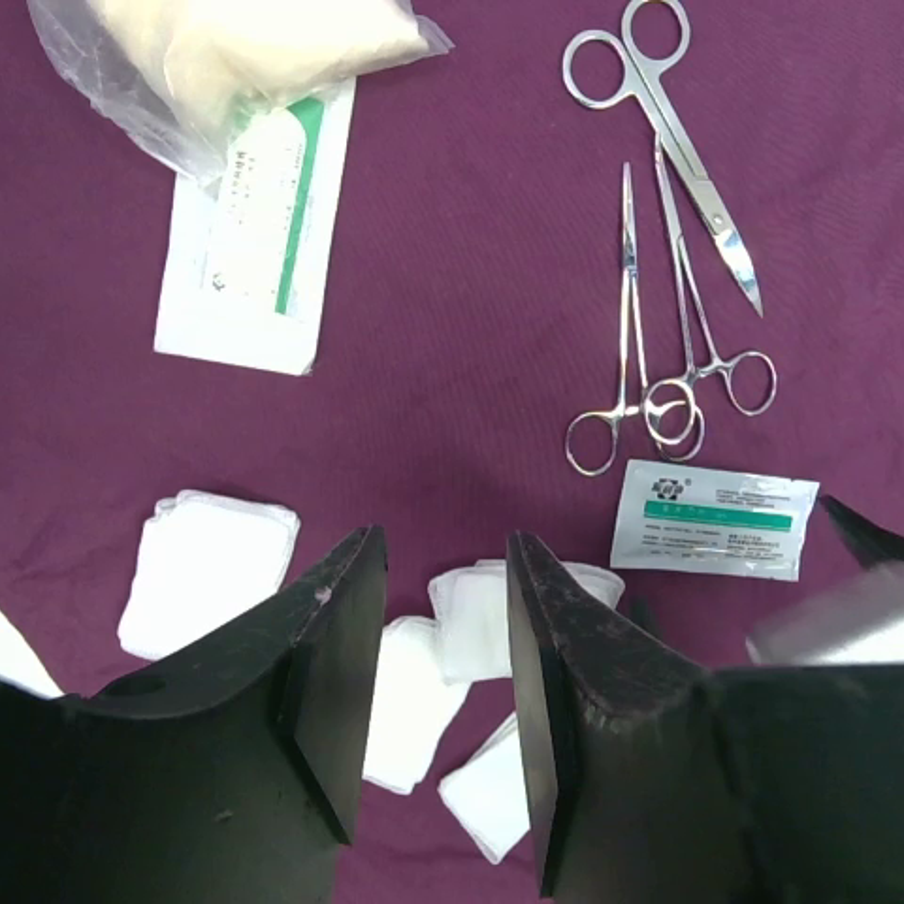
The white packet at pixel (686, 518): still ahead of the fingertips after they advance 20 centimeters in the direction they face? Answer: Nope
how far the cloth at pixel (884, 142) from gripper fingers Answer: 28.0 centimeters
From the wrist camera, does the white packet at pixel (686, 518) show up left or right of the gripper? Answer: Right
